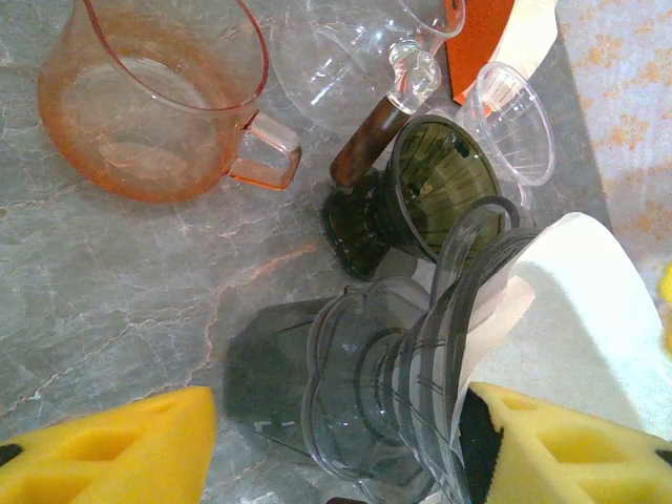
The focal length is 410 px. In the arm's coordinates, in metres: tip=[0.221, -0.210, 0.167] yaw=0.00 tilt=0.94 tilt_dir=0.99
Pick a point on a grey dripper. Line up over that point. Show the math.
Grey dripper: at (378, 389)
Spot straight below the gripper: (158, 389)
Gap right in the image ≈ 0.058 m
Gap up in the image ≈ 0.001 m
Image right, in the arm's axes = (cos(yaw), sin(yaw)) = (cos(0.00), sin(0.00)) = (1.000, 0.000)
Image up, in the arm's axes = (-sin(yaw), cos(yaw)) = (0.000, 1.000)
Move = gap right × image right + gap up × image up = 0.058 × (1.000, 0.000) + 0.001 × (0.000, 1.000) = (0.058, 0.001) m
New position = tip + move = (0.221, -0.210) + (0.058, 0.001) = (0.279, -0.209) m
Length of the move = √(0.058² + 0.001²) = 0.058 m
Lined up before moving (within 0.02 m)? 0.058 ≥ 0.02, so no
